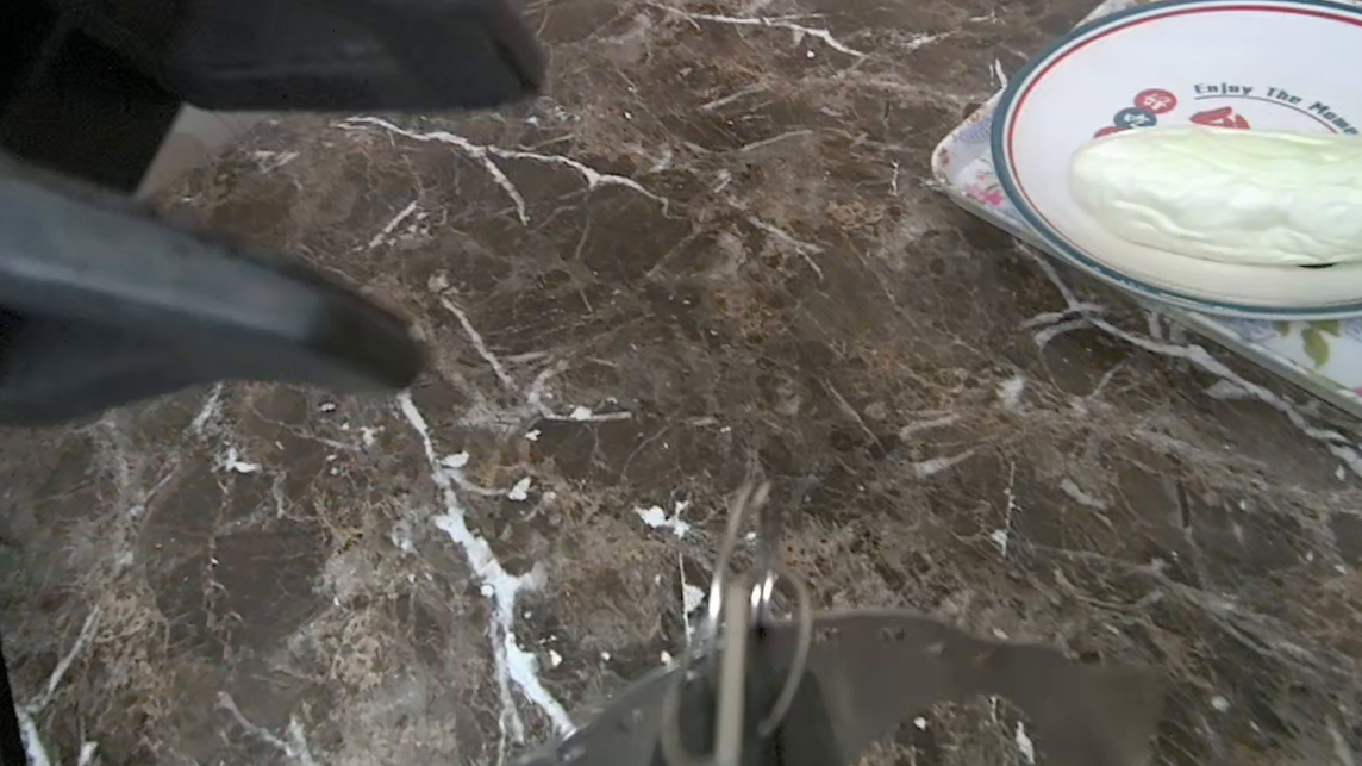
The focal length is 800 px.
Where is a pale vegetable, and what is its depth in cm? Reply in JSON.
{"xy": [1250, 198], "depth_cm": 28.8}
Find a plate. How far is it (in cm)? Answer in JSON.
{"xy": [1259, 63], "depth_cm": 38.3}
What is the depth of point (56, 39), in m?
0.10
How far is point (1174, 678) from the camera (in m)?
0.24
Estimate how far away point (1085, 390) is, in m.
0.31
